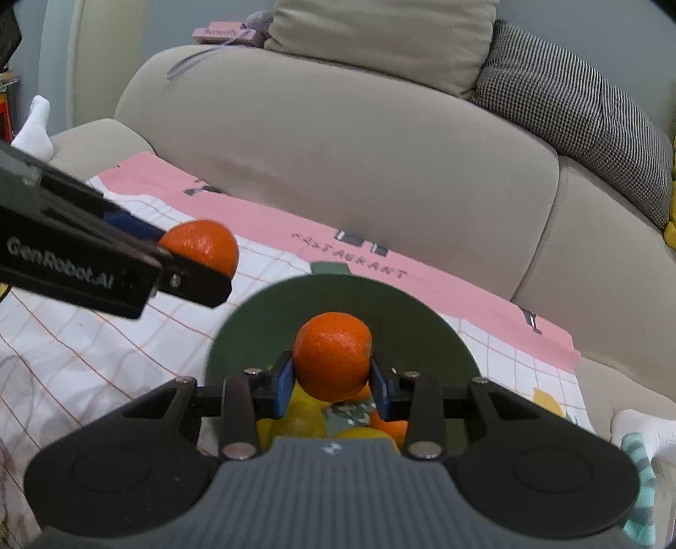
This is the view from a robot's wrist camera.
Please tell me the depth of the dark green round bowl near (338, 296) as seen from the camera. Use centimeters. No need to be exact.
27 cm
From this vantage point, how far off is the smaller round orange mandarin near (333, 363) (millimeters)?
126 mm
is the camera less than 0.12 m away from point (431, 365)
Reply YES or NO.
NO
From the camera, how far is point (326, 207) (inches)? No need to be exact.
20 in
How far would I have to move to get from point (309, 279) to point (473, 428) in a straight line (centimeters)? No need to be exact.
19 cm
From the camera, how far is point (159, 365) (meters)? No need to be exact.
0.24 m
